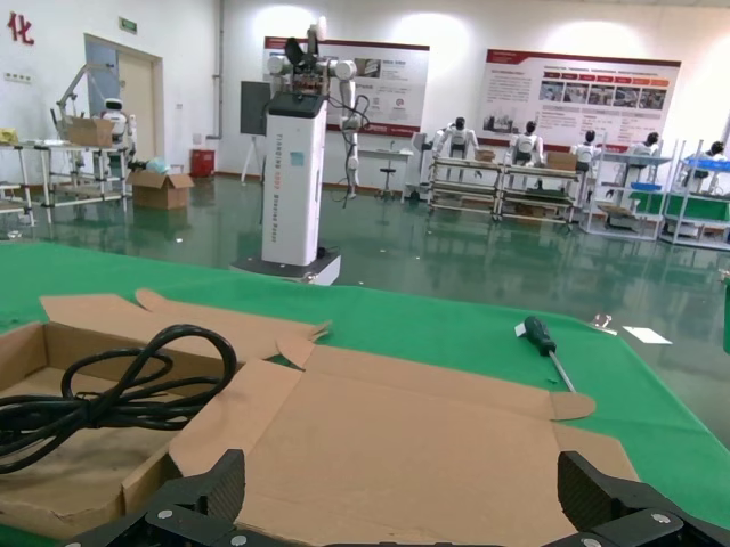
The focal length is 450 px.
**Question:** Given pixel (185, 48) and pixel (226, 316), return the one closer to the camera.
**Answer:** Pixel (226, 316).

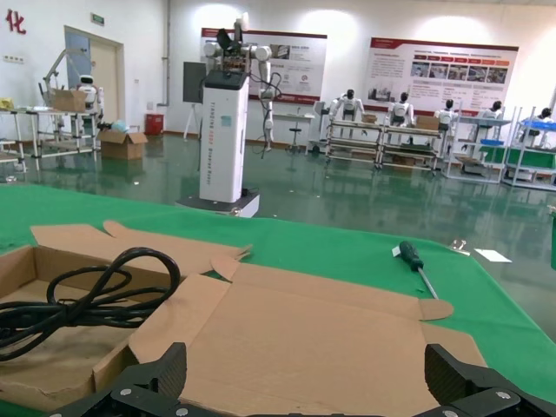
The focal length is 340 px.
**Question:** Given pixel (380, 402) and pixel (286, 207), return the one closer to the camera.
**Answer:** Pixel (380, 402).

